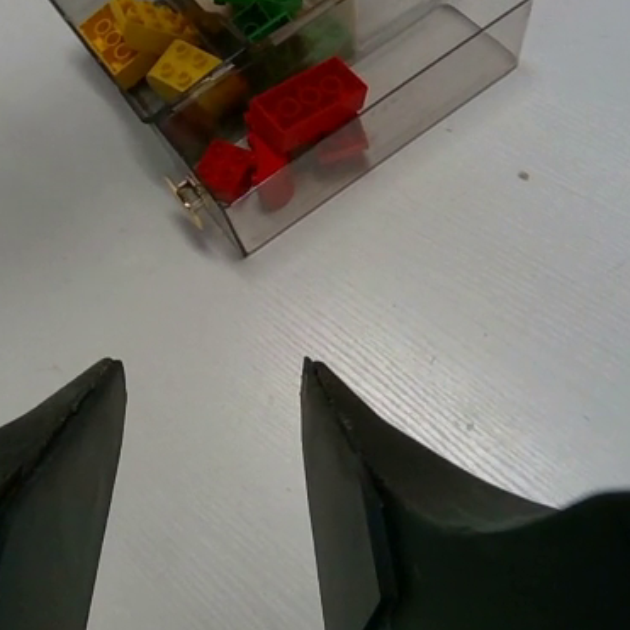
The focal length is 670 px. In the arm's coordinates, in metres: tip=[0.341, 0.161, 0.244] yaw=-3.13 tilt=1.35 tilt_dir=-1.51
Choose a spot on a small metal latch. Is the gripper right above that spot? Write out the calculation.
Small metal latch: at (189, 192)
Going straight down, the gripper lands at: (318, 521)
Error right in the image ≈ -0.066 m
Error up in the image ≈ 0.188 m
Image right, in the arm's axes = (cos(yaw), sin(yaw)) = (cos(-3.13), sin(-3.13)) = (-1.000, -0.012)
Image up, in the arm's axes = (-sin(yaw), cos(yaw)) = (0.012, -1.000)
Move = error right · image right + error up · image up = -0.066 · (-1.000, -0.012) + 0.188 · (0.012, -1.000) = (0.068, -0.187) m
Goal = tip + move = (0.341, 0.161) + (0.068, -0.187) = (0.409, -0.026) m
Length of the move = √(0.068² + (-0.187)²) = 0.199 m
Lined up (within 0.02 m)? 0.199 ≥ 0.02, so no
